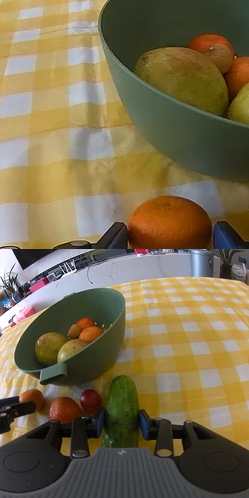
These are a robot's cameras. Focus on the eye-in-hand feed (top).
Looking at the green bowl near column 238, row 106 and the spot at column 89, row 25, the one further back is the spot at column 89, row 25.
The distance from the camera to the spot at column 140, row 141 is 23 centimetres.
In camera coordinates, the spot at column 67, row 22 has a depth of 35 centimetres.
